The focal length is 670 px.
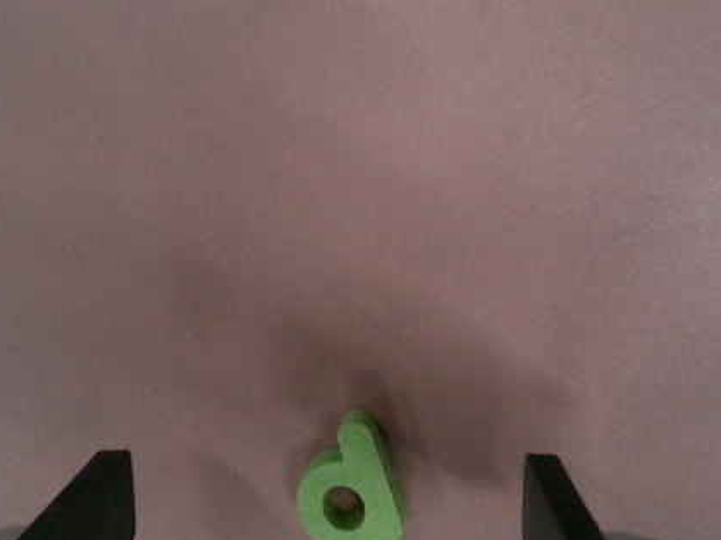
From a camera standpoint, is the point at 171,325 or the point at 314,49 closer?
the point at 314,49

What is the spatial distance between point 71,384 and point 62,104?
72mm

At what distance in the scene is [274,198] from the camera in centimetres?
15.7

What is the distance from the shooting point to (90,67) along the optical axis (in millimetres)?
157

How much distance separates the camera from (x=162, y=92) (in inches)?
6.13

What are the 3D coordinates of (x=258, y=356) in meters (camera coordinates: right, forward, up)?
(-0.025, 0.167, -0.021)

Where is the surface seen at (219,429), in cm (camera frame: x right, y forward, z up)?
(-3.6, 17.3, -4.1)

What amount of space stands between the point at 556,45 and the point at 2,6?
0.13 meters

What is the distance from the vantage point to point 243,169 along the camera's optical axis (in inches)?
6.18

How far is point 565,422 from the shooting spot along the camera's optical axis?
159mm

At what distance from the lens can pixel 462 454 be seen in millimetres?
165

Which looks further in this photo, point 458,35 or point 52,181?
point 52,181

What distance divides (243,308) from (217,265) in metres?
0.01

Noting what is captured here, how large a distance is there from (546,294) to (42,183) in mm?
125

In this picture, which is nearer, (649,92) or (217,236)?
(649,92)

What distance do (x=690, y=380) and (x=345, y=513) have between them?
0.09 metres

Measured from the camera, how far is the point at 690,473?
0.16 meters

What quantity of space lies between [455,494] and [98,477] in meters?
0.08

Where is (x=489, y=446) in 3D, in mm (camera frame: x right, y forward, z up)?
(31, 163, -43)

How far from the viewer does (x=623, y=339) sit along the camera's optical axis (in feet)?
0.50

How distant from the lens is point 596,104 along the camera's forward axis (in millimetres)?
142
